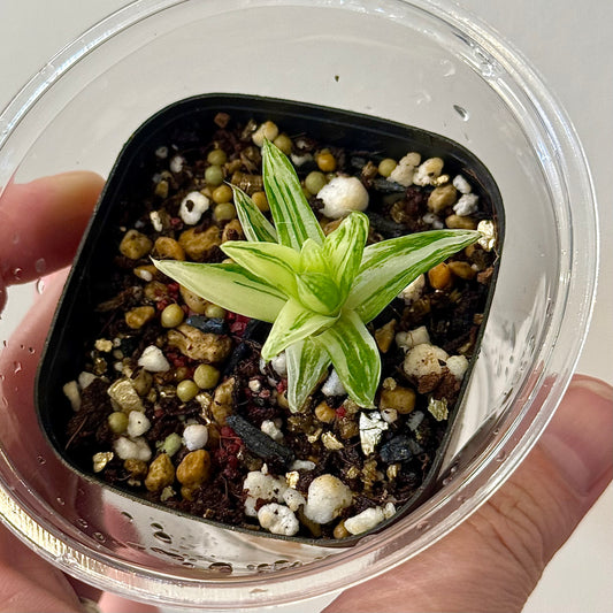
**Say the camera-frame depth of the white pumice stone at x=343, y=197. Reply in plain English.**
Roughly 0.172 meters from the viewpoint.

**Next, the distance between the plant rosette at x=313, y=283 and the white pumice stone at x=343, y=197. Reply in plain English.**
That's roughly 0.034 meters.

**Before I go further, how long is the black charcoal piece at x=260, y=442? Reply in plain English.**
That's around 0.011 meters.

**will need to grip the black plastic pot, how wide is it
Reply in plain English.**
It's about 0.065 meters across.

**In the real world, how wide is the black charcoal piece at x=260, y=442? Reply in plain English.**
About 0.003 meters, judging by the image.

